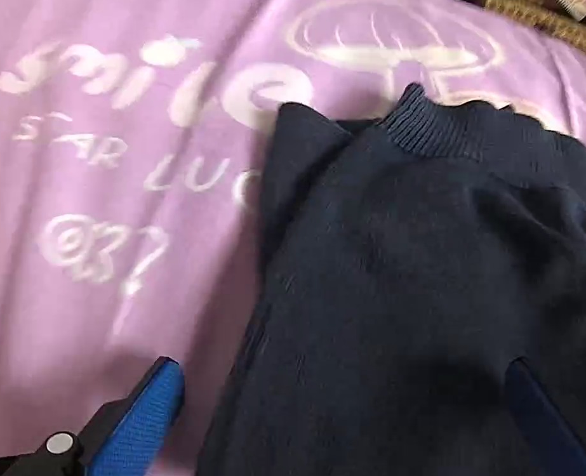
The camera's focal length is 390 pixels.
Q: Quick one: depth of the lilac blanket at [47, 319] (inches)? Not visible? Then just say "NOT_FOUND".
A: 5.1 in
